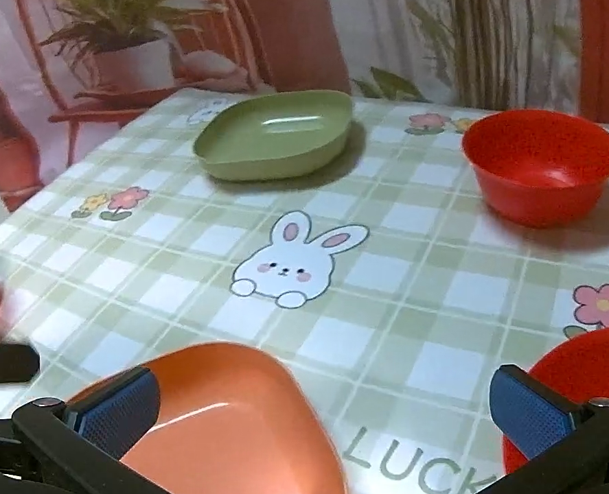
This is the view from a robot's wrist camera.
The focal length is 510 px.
Please report the distance between the lens and the point at x=385, y=334. In millimeters, please. No need to be exact.
About 294 millimeters
Which lies at a shorter distance from the camera: the point at x=62, y=164 or the point at x=138, y=417?
The point at x=138, y=417
The point at x=33, y=97 — depth, in millimeters? No need to be exact.
About 845 millimeters
